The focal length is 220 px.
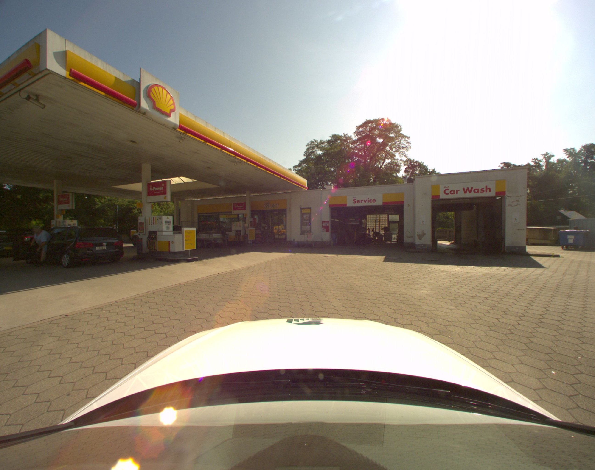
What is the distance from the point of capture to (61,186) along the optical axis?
14926mm

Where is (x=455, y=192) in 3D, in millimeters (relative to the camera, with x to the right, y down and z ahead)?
(8869, -2366, 12831)

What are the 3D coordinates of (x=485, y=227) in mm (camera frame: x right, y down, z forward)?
(11586, -367, 14064)

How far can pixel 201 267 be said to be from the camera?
315 inches

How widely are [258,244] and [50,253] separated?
37.7ft

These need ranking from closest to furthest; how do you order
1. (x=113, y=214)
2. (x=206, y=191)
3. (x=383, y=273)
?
(x=383, y=273), (x=206, y=191), (x=113, y=214)

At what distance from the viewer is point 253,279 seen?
617 cm

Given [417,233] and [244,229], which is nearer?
[417,233]

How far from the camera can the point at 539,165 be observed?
243 feet

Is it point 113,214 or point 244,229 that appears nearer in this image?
point 244,229

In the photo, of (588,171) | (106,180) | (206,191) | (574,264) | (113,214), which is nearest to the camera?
(574,264)

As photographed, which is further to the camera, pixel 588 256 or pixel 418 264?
pixel 588 256

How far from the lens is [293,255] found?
1100cm

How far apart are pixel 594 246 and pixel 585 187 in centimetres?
8025

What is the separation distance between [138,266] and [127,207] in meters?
26.8

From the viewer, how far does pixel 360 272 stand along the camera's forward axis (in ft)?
22.3

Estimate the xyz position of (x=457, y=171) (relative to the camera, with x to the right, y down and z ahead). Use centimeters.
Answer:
(893, -355, 1278)

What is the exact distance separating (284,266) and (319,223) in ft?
34.0

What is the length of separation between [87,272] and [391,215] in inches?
955

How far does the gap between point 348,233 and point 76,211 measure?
1324 inches

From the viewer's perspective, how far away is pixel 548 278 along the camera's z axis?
5.59 meters

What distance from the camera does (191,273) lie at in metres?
7.07

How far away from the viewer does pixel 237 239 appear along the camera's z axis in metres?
19.6
